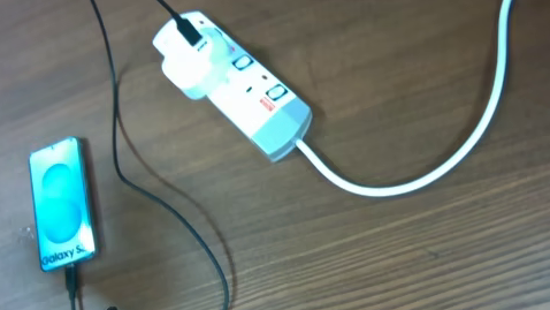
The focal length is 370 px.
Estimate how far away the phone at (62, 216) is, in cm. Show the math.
Physical size ≈ 14.3 cm
Opposite edges: (55, 143), (68, 264)
Size in the image = √((68 − 55)² + (264 − 143)²) = 122 px
Distance = focal length × physical size ÷ size in the image = 370 × 14.3 ÷ 122 = 43.4 cm
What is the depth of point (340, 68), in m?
0.402
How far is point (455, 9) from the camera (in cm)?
39.4
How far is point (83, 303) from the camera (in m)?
0.395
